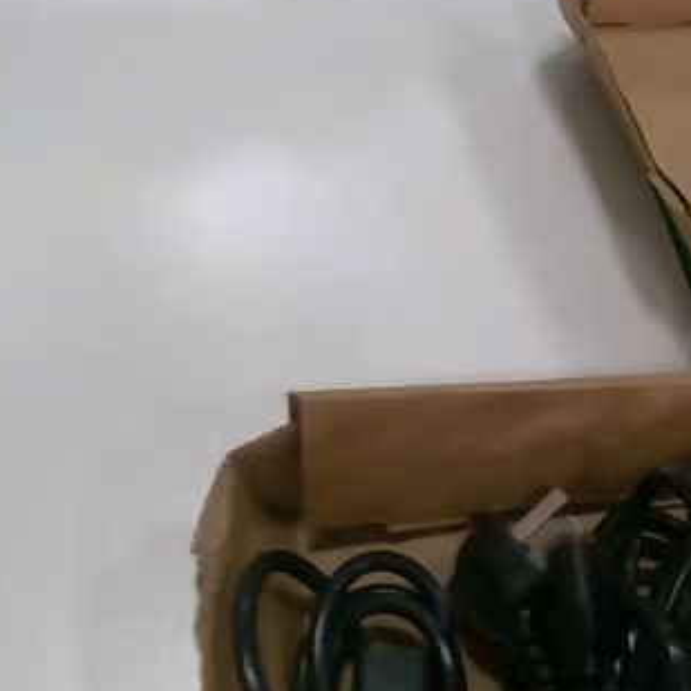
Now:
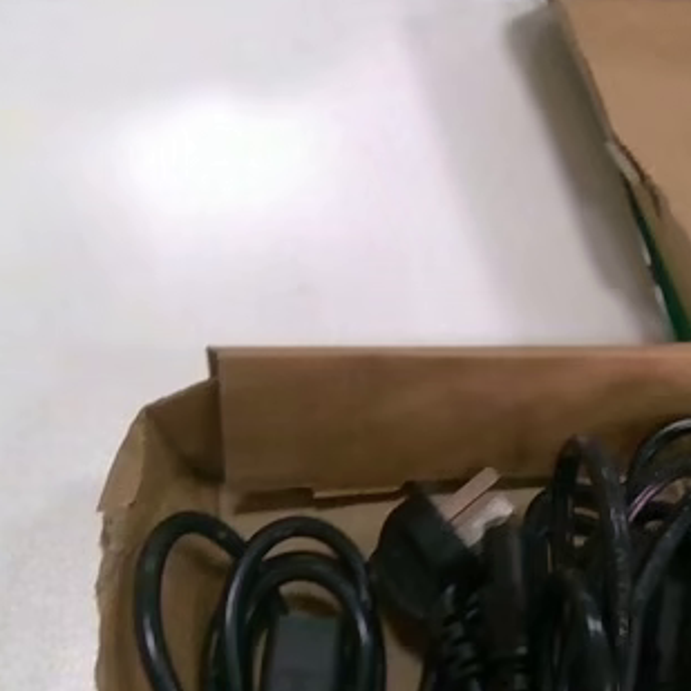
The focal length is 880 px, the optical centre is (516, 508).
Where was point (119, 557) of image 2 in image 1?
[212, 598]
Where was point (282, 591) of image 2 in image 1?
[364, 624]
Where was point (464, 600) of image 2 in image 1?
[539, 623]
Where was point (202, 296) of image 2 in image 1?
[265, 340]
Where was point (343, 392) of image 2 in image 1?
[417, 429]
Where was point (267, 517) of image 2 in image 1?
[345, 553]
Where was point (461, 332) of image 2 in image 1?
[516, 364]
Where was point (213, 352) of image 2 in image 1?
[294, 396]
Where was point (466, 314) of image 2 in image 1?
[519, 346]
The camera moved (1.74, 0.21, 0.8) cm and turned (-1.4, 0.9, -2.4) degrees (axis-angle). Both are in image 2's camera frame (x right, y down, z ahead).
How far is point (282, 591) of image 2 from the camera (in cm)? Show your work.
In image 1: (364, 624)
Lens distortion: small
With the camera's turn undone = (364, 624) rotated by (1.4, -0.9, 2.4) degrees = (346, 596)
Shift in x = 346 − 282 = 64 px
Pixels from centre = 346 − 516 = -170 px
Depth = (focal length × move right − pixels from centre × move ahead) / shift = (880 × 1.74 − (-170) × 0.8) / 64 = (1531.2 − (-136)) / 64 = 1667.2 / 64 = 26.1 cm
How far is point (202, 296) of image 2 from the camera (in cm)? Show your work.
In image 1: (265, 340)
Lens distortion: small
With the camera's turn undone = (265, 340) rotated by (1.4, -0.9, 2.4) degrees = (256, 306)
Shift in x = 256 − 202 = 54 px
Pixels from centre = 256 − 516 = -260 px
Depth = (focal length × move right − pixels from centre × move ahead) / shift = (880 × 1.74 − (-260) × 0.8) / 54 = (1531.2 − (-208)) / 54 = 1739.2 / 54 = 32.2 cm
